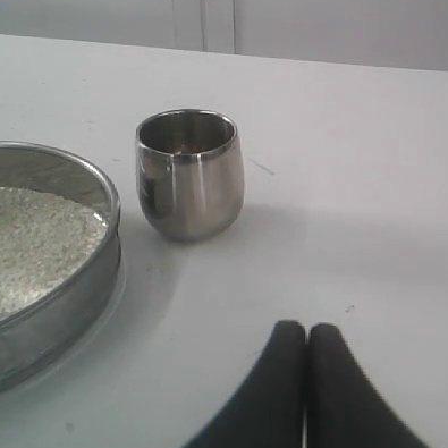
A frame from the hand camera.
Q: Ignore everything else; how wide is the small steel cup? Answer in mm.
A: 75 mm
